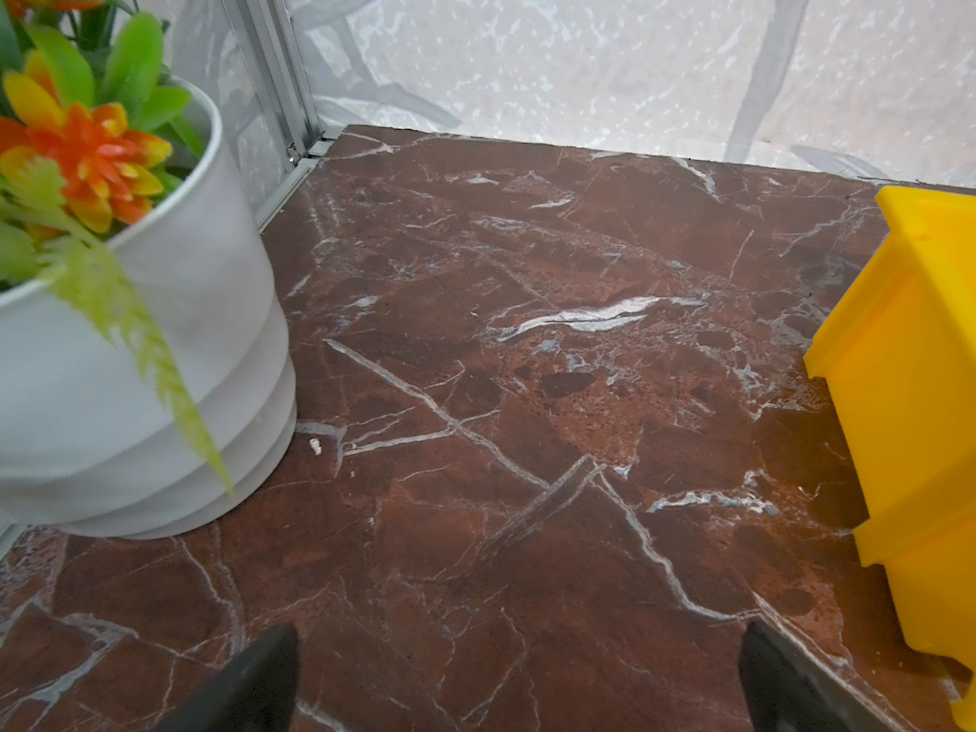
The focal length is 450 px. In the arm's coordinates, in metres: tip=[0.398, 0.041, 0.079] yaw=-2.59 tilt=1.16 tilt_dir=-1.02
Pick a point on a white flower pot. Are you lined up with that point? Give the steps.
White flower pot: at (91, 385)
Where the gripper would land, going straight down: (513, 705)
Offset right in the picture ~ -0.100 m
Offset up in the picture ~ 0.049 m
Picture right, in the arm's axes = (cos(yaw), sin(yaw)) = (cos(-2.59), sin(-2.59)) = (-0.852, -0.524)
Picture up, in the arm's axes = (-sin(yaw), cos(yaw)) = (0.524, -0.852)
Move = offset right * picture right + offset up * picture up = -0.100 * (-0.852, -0.524) + 0.049 * (0.524, -0.852) = (0.111, 0.011) m
Goal = tip + move = (0.398, 0.041) + (0.111, 0.011) = (0.509, 0.052) m
Length of the move = sqrt(0.111**2 + 0.011**2) = 0.112 m
Lined up (within 0.02 m)? 0.112 >= 0.02, so no
